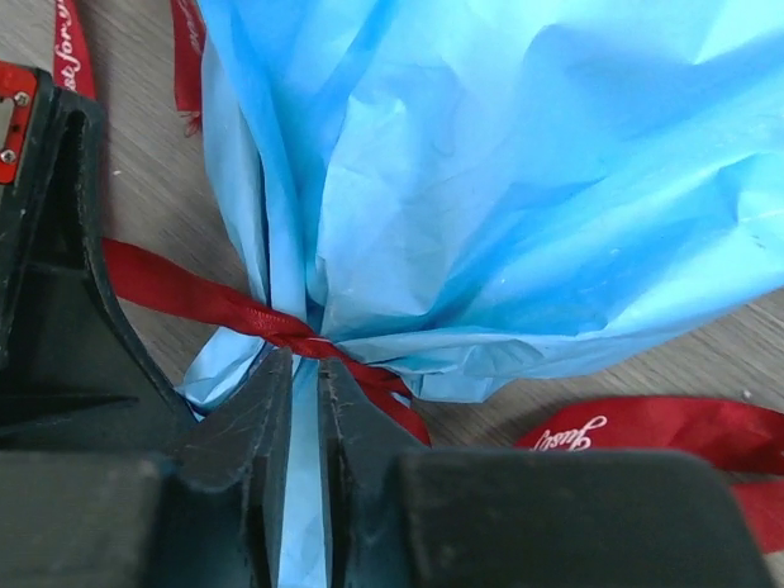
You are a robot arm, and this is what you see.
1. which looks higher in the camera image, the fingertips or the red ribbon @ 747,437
The fingertips are higher in the camera image.
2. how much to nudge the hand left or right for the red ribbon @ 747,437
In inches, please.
That's 6 in right.
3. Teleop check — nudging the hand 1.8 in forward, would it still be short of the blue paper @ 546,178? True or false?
False.
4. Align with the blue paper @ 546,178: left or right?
Looks like right.
